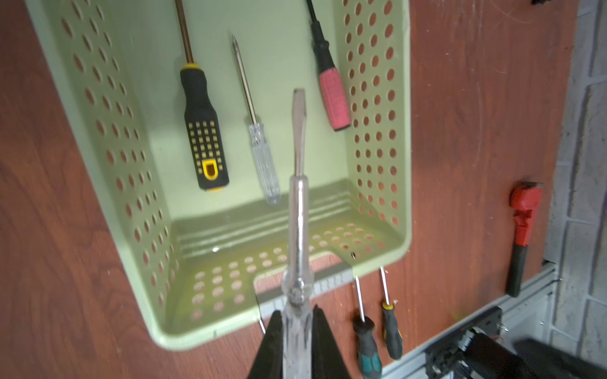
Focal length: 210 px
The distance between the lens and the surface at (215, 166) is 18.0 centimeters.
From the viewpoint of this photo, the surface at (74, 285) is 18.3 centimeters away.
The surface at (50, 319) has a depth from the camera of 18.2 centimeters.
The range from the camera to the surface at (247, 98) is 19.8 centimeters.
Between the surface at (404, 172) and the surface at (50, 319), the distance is 32.5 centimeters.
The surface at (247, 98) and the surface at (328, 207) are 14.0 centimeters apart.
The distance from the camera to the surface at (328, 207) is 25.3 centimeters.
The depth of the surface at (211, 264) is 20.2 centimeters.
